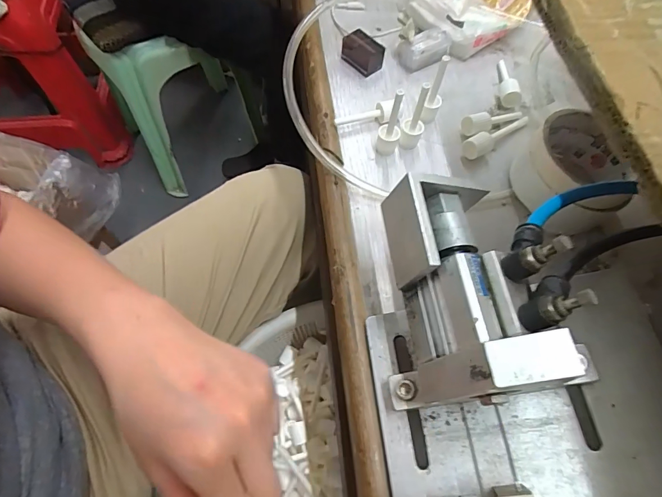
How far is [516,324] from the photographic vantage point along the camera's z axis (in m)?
0.191

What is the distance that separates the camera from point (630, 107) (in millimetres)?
190

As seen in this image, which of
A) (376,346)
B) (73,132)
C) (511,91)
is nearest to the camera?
(376,346)

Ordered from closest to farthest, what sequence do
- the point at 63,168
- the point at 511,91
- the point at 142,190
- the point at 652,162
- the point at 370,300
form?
1. the point at 652,162
2. the point at 370,300
3. the point at 511,91
4. the point at 63,168
5. the point at 142,190

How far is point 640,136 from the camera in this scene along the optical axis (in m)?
0.182

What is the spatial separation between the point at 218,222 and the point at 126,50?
648mm

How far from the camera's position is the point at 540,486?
0.687ft

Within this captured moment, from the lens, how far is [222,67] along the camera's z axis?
1328 millimetres

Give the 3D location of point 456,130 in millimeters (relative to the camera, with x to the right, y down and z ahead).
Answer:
(120, -113, 379)

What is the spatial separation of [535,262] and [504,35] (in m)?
0.340

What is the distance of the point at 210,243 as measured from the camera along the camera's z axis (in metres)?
0.404

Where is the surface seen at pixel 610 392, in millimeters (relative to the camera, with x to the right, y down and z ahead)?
(151, 78, 215)

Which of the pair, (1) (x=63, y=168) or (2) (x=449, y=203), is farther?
(1) (x=63, y=168)

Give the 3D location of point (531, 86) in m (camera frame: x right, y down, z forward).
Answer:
(0.198, -0.160, 0.393)

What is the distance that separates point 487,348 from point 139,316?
0.607 ft

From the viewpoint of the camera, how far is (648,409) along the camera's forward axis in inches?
8.19

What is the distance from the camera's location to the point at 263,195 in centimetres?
39.8

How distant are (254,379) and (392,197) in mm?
136

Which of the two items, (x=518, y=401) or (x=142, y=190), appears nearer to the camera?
(x=518, y=401)

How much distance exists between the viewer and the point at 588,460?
0.208 m

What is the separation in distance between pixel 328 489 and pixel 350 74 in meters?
0.416

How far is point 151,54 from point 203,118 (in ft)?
1.737
